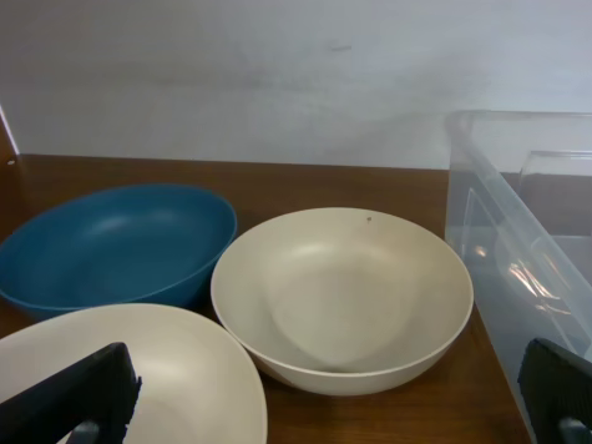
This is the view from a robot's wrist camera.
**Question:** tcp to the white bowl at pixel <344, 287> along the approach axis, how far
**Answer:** 9.3 in

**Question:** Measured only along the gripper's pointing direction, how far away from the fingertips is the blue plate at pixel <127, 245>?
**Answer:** 11.8 in

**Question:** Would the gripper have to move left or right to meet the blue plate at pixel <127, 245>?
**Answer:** Left

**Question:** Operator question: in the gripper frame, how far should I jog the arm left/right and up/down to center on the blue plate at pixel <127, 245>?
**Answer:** 8.6 in left, then 5.5 in down

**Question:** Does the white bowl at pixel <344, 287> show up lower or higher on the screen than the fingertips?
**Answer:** Higher

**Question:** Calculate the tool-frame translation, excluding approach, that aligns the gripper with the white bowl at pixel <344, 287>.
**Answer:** 0.4 in right, then 5.8 in down

